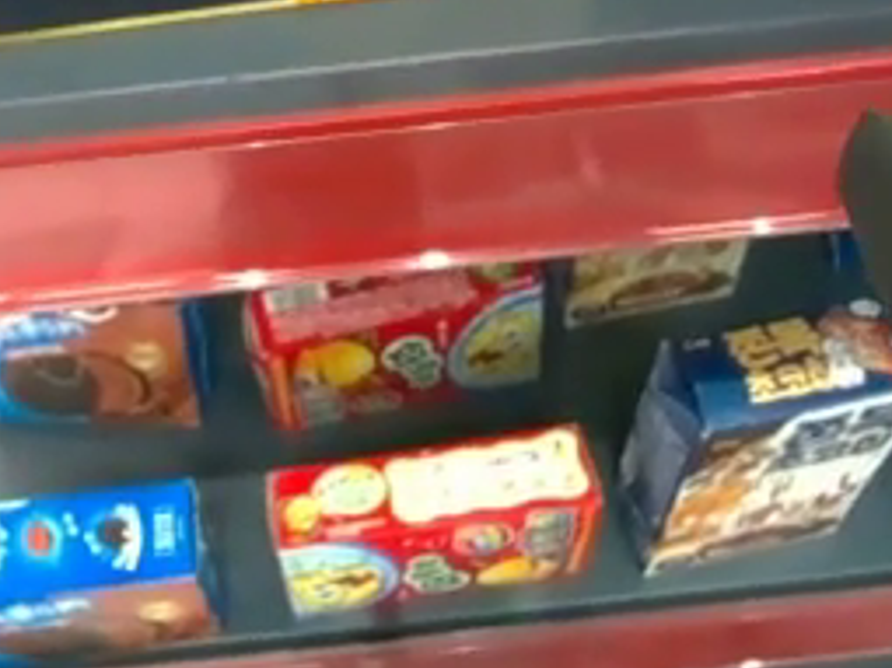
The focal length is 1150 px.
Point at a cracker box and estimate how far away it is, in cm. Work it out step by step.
Location: (452, 519)
Opposite edges: (278, 546), (596, 496)
Apparent size = √((596 - 278)² + (546 - 496)²) = 322 px
True size ≈ 13.7 cm
Distance = focal length · true size / apparent size = 1150 · 13.7 / 322 = 48.9 cm
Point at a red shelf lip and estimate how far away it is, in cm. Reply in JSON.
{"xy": [669, 645], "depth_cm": 53.5}
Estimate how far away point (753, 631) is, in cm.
53.5
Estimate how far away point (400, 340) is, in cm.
55.0
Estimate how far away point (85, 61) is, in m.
0.239
